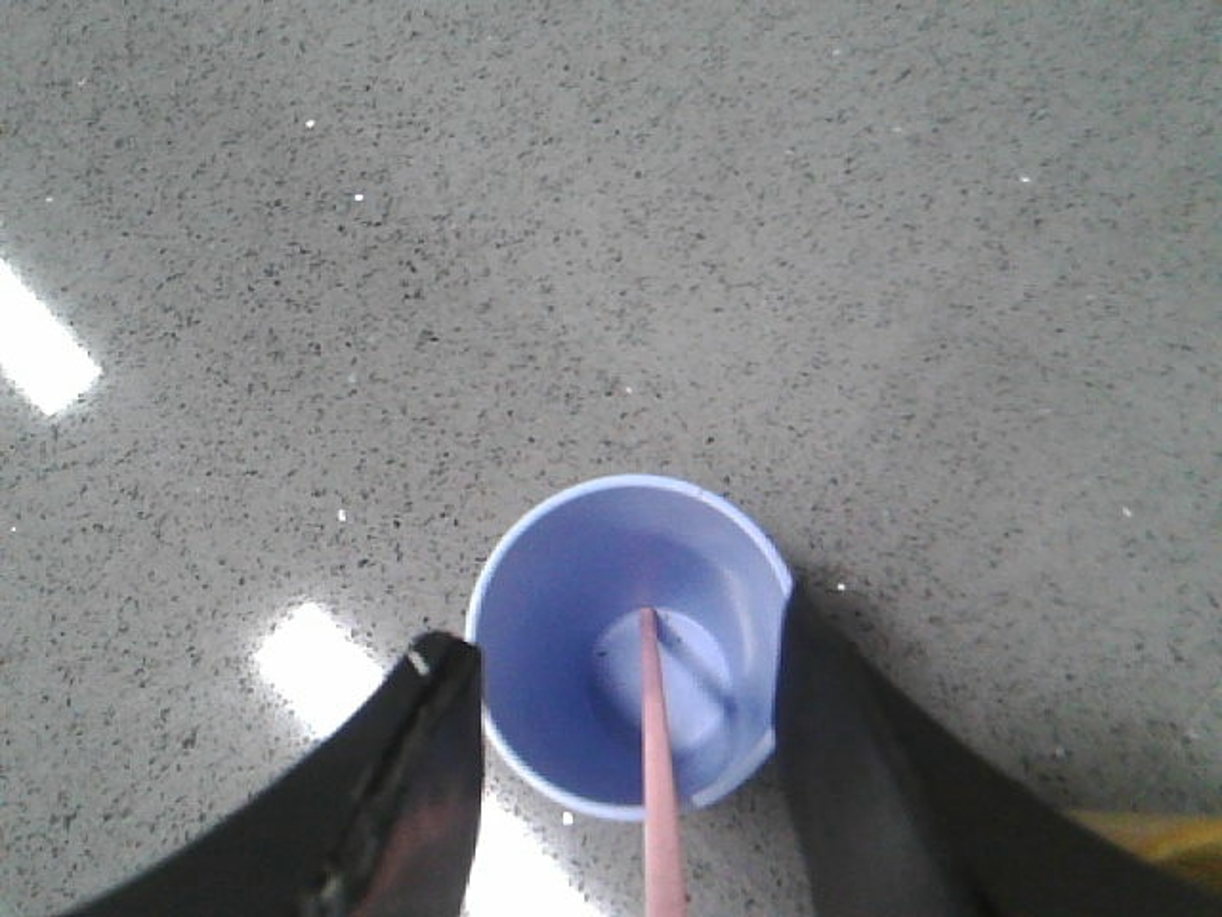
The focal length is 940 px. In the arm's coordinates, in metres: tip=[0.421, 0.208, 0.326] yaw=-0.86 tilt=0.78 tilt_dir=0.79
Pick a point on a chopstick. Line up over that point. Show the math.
Chopstick: pixel (653, 747)
Where the gripper would land: (663, 761)
Offset right in the image ≈ -0.003 m
Offset up in the image ≈ 0.004 m
Image right, in the arm's axes = (cos(yaw), sin(yaw)) = (cos(-0.86), sin(-0.86)) = (0.652, -0.758)
Image up, in the arm's axes = (-sin(yaw), cos(yaw)) = (0.758, 0.652)
Move = offset right × image right + offset up × image up = -0.003 × (0.652, -0.758) + 0.004 × (0.758, 0.652) = (0.001, 0.005) m
Target = tip + move = (0.421, 0.208) + (0.001, 0.005) = (0.422, 0.213) m
Distance to move = √(0.001² + 0.005²) = 0.005 m
Lined up before the move (within 0.02 m)? 0.005 < 0.02, so yes
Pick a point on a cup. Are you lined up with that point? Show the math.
Cup: pixel (556, 690)
Where the gripper would land: (663, 761)
Offset right in the image ≈ -0.032 m
Offset up in the image ≈ 0.025 m
Image right, in the arm's axes = (cos(yaw), sin(yaw)) = (cos(-0.86), sin(-0.86)) = (0.652, -0.758)
Image up, in the arm's axes = (-sin(yaw), cos(yaw)) = (0.758, 0.652)
Move = offset right × image right + offset up × image up = -0.032 × (0.652, -0.758) + 0.025 × (0.758, 0.652) = (-0.002, 0.041) m
Target = tip + move = (0.421, 0.208) + (-0.002, 0.041) = (0.419, 0.249) m
Distance to move = √((-0.002)² + 0.041²) = 0.041 m
Lined up (within 0.02 m)? 0.041 ≥ 0.02, so no
